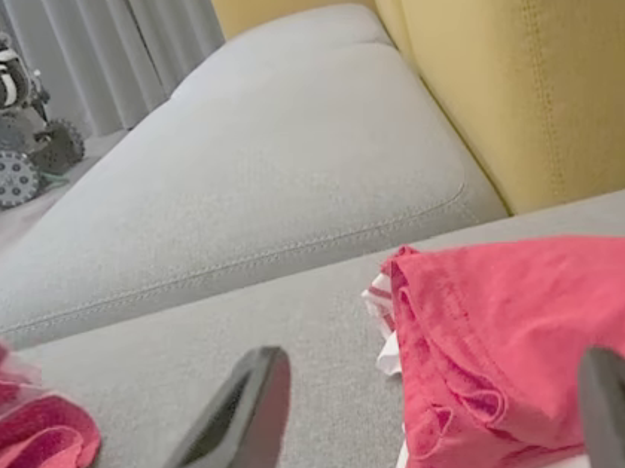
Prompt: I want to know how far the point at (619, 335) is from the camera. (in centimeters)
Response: Looks like 23.6 centimeters.

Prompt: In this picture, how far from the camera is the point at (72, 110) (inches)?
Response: 153.8 inches or so.

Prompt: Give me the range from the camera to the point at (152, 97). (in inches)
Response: I'd estimate 152.5 inches.

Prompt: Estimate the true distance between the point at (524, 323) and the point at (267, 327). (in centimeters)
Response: Somewhere around 17.8 centimeters.

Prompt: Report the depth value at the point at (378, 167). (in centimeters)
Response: I'd say 73.8 centimeters.

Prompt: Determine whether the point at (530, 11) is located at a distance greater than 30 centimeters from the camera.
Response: Yes

